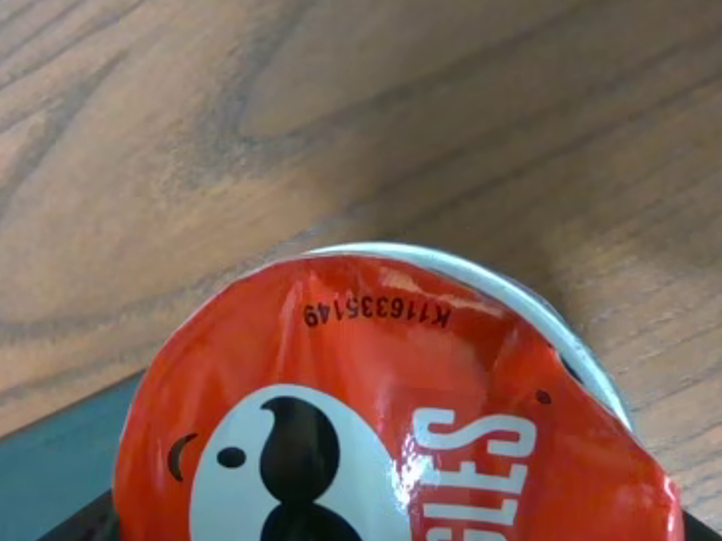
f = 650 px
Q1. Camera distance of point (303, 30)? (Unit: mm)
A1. 185mm

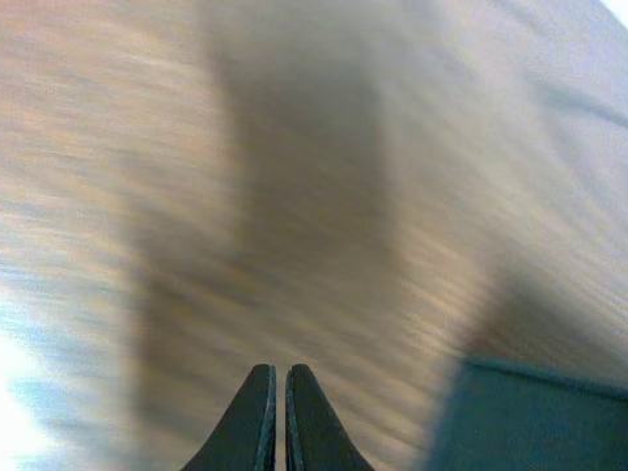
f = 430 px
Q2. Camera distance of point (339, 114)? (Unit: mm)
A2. 185mm

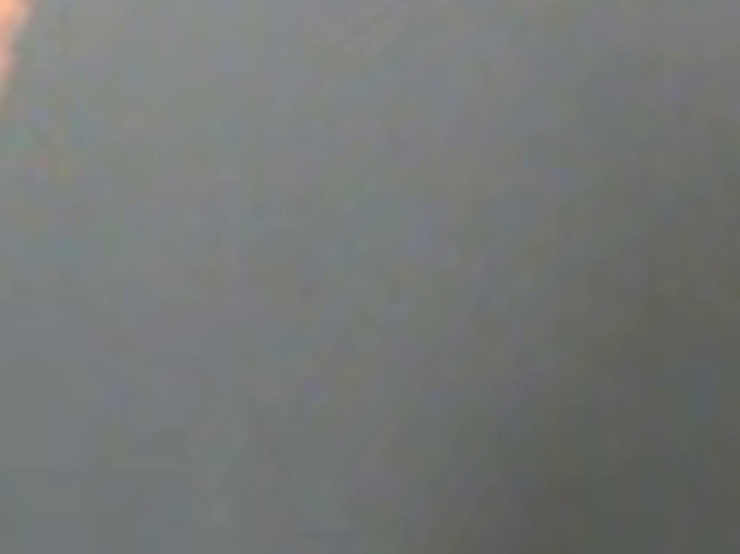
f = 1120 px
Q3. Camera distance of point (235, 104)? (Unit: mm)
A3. 159mm

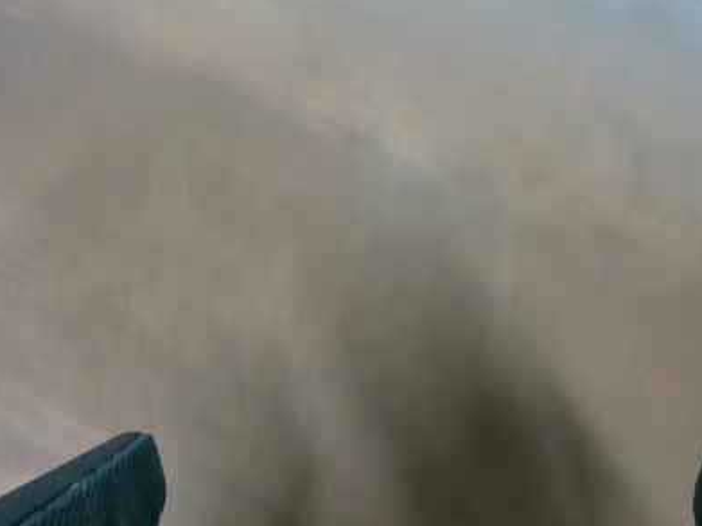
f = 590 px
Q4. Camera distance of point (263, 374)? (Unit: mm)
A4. 209mm

